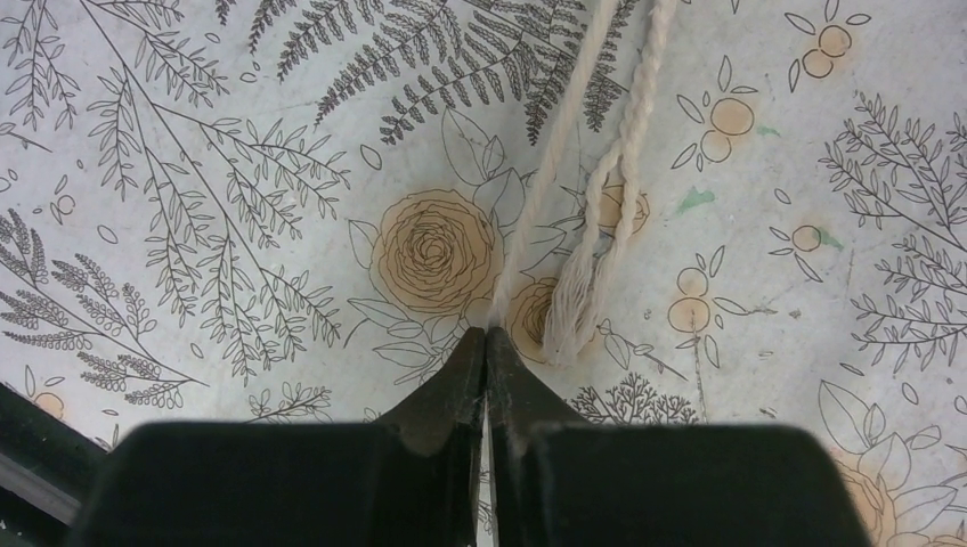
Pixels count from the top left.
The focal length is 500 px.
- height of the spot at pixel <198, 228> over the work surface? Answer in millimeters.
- 0 mm.
